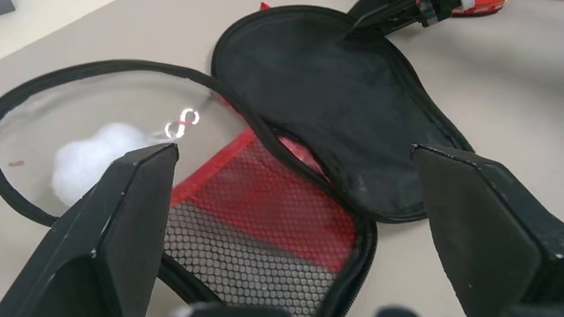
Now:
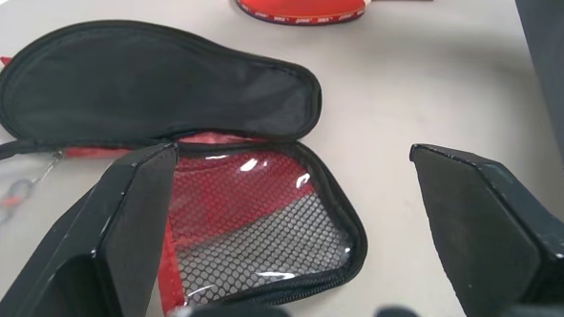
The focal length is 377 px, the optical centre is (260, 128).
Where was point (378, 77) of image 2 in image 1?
[512, 73]
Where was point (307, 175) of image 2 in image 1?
hidden
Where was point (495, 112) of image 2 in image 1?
out of view
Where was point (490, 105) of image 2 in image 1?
out of view
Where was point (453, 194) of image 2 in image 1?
on the gripper
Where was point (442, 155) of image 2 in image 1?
on the gripper
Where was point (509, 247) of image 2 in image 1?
on the gripper
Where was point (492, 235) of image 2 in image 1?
on the gripper
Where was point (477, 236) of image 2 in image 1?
on the gripper
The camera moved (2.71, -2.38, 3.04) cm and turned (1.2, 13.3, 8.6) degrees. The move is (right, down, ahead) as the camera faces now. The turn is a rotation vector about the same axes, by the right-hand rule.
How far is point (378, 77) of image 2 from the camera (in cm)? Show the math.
In image 1: (512, 73)
Lens distortion: too large to triangulate
Depth ≈ 35.1 cm
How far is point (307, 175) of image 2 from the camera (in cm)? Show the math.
In image 1: hidden, so can't triangulate
Depth ≈ 25.1 cm
